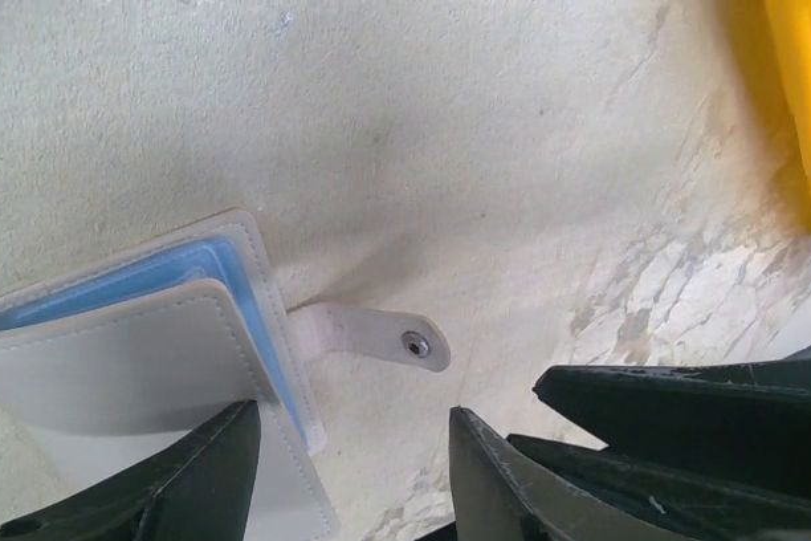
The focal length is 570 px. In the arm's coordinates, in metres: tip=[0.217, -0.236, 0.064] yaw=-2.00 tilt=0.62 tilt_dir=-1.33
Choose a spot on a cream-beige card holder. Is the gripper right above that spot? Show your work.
Cream-beige card holder: at (118, 350)
Where the gripper would land: (278, 330)
Gap right in the picture ≈ -0.050 m
Gap up in the picture ≈ 0.022 m (as if seen from straight overhead; perspective puts the point's pixel below the landing spot)
Picture right, in the arm's axes = (cos(yaw), sin(yaw)) = (cos(-2.00), sin(-2.00)) = (-0.416, -0.909)
Picture up, in the arm's axes = (-sin(yaw), cos(yaw)) = (0.909, -0.416)
Move = gap right × picture right + gap up × picture up = -0.050 × (-0.416, -0.909) + 0.022 × (0.909, -0.416) = (0.041, 0.036) m
New position = tip + move = (0.217, -0.236) + (0.041, 0.036) = (0.258, -0.200) m
Length of the move = √(0.041² + 0.036²) = 0.055 m
Lined up (within 0.02 m)? 0.055 ≥ 0.02, so no
